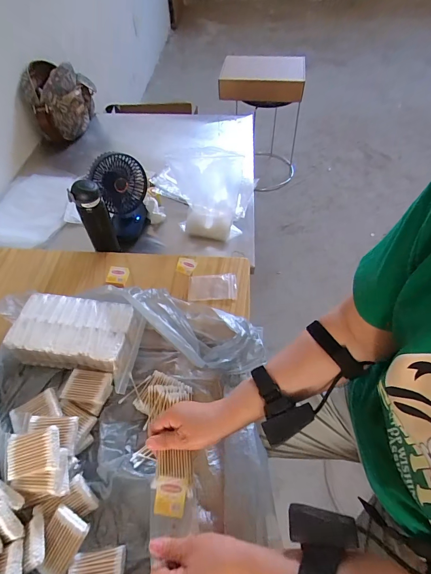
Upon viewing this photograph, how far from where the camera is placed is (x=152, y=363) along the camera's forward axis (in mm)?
606

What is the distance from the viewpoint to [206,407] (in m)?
0.458

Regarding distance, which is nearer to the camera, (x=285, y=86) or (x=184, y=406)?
(x=184, y=406)

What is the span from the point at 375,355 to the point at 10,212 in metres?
1.040

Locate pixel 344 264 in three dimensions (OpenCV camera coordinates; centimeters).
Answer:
(60.9, -10.6, 150.2)

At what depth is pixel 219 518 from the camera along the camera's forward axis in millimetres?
465

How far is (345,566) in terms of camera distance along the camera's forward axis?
0.318 metres

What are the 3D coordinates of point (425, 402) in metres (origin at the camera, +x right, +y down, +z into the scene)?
(0.187, 0.103, 0.282)

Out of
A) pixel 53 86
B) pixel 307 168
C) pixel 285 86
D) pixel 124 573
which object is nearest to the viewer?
pixel 124 573

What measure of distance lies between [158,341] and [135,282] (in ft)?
0.634

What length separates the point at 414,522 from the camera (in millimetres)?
383

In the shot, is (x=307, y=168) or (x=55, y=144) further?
(x=307, y=168)

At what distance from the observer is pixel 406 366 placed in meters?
0.292

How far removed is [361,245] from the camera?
1.574m

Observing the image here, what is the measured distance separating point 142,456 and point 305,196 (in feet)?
5.172

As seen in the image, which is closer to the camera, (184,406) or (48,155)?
(184,406)

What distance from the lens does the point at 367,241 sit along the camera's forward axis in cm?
158.7

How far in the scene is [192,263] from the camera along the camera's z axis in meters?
0.776

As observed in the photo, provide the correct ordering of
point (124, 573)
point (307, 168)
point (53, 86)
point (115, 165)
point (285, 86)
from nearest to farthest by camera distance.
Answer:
point (124, 573), point (115, 165), point (53, 86), point (285, 86), point (307, 168)

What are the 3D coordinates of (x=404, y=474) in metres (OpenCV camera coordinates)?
(0.208, 0.207, 0.350)

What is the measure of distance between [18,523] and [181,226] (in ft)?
2.349

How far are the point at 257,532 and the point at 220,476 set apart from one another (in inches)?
3.39

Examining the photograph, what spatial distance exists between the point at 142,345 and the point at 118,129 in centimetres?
98.7
